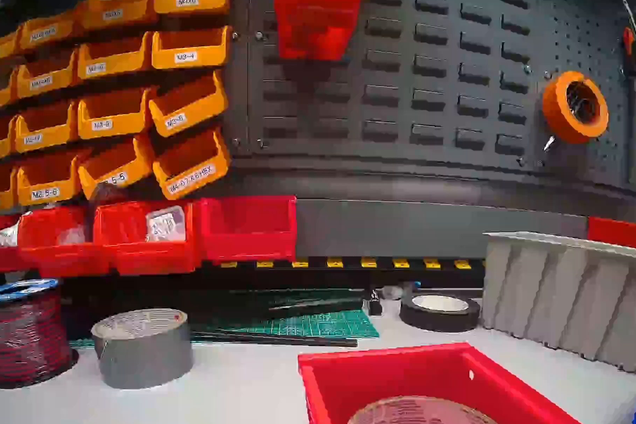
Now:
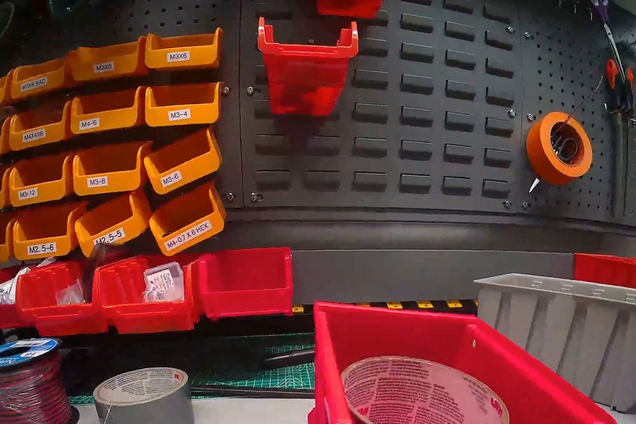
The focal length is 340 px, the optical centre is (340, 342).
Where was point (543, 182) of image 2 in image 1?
[558, 141]
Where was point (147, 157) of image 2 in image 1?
[152, 100]
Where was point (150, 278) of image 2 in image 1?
[152, 222]
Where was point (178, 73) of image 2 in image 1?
[187, 19]
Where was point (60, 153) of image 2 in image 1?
[67, 98]
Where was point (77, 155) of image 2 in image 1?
[82, 100]
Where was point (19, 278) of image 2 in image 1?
[21, 221]
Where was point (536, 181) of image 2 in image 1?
[551, 139]
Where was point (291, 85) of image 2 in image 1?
[300, 25]
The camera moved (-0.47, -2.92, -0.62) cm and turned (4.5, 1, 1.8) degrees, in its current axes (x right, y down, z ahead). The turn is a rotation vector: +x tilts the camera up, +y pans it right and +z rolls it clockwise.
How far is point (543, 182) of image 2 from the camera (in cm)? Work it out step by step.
Same point in image 1: (558, 141)
Lens distortion: too large to triangulate
Depth ≈ 55.9 cm
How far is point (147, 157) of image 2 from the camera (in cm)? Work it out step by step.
Same point in image 1: (152, 100)
Lens distortion: too large to triangulate
Depth ≈ 39.6 cm
